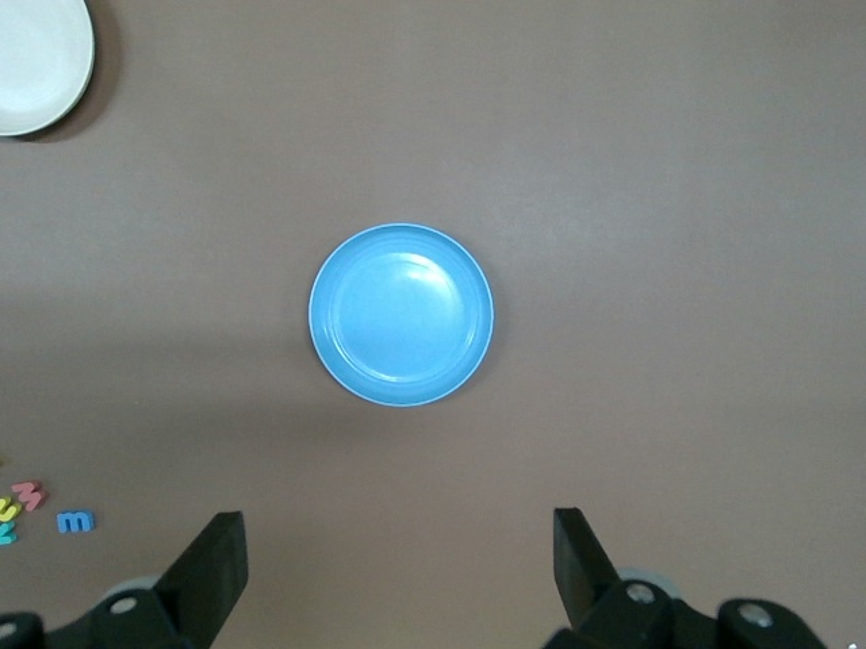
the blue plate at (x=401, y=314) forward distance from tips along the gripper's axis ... 42.2 centimetres
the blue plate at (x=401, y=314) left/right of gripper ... Left
